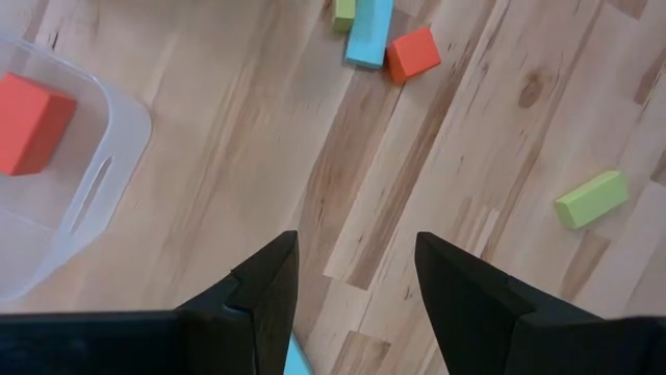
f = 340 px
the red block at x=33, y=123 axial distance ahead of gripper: 124 mm
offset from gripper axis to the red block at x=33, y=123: 209 mm to the left, then 22 mm up
